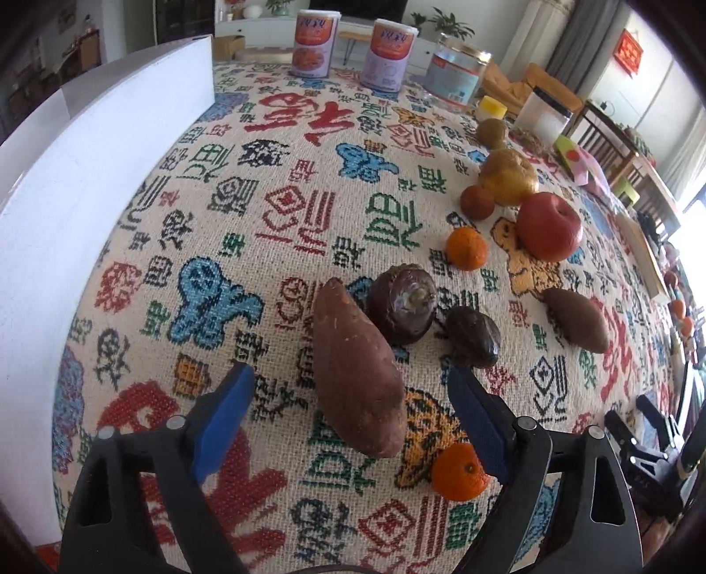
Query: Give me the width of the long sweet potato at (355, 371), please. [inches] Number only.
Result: 1.5
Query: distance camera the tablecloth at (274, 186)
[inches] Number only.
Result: 7.8
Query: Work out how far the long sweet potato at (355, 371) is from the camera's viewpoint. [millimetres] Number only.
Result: 110
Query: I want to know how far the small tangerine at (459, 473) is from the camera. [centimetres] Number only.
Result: 10.5
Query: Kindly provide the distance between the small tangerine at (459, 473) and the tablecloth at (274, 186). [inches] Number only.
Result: 9.0
